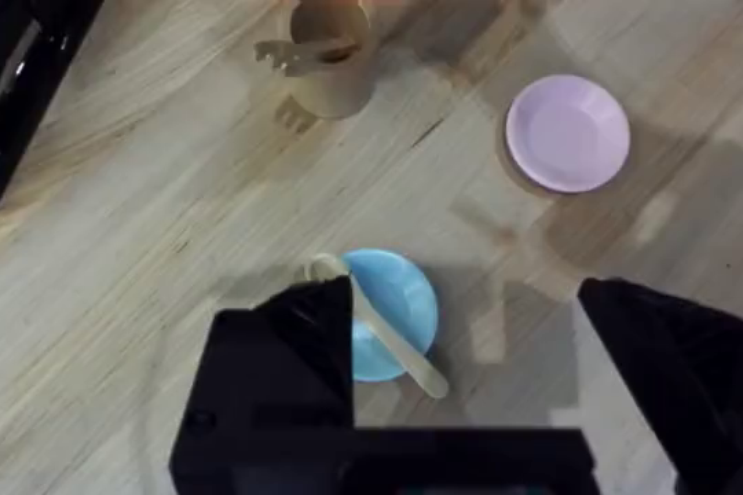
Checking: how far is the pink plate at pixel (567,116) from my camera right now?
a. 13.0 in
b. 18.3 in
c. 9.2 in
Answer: a
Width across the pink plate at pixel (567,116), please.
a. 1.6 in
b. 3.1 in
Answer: b
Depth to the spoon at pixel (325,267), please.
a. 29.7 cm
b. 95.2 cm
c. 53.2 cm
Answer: a
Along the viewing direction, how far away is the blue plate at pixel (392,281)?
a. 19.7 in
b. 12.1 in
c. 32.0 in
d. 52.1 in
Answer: b
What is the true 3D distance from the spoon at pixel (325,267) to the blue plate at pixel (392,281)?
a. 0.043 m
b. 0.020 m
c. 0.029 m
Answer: a
